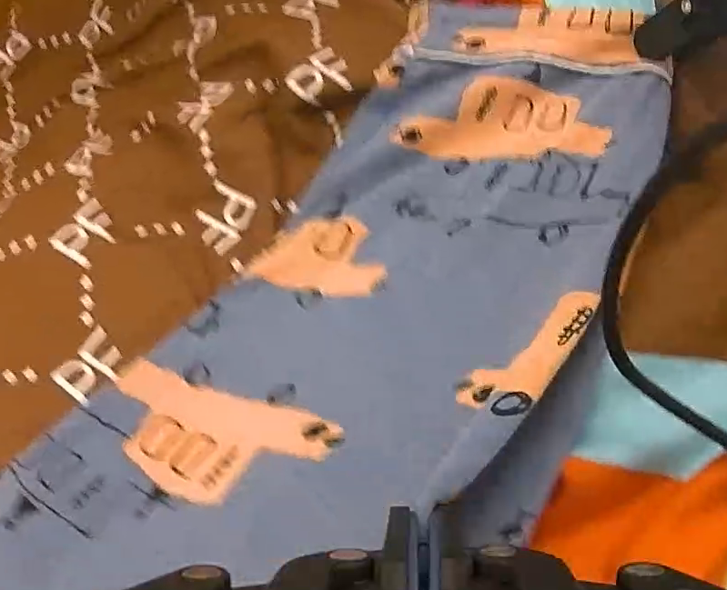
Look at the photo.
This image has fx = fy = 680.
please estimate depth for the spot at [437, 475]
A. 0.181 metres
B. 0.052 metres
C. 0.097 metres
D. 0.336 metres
A
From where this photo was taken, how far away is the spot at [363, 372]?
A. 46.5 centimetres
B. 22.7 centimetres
B
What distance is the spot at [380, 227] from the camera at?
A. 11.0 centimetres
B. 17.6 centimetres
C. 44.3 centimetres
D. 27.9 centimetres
D
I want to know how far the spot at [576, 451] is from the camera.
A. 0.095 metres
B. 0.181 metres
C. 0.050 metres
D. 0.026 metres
B
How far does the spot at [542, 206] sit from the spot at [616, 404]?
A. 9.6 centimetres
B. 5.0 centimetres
A
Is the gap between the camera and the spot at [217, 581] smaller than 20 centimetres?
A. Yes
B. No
A
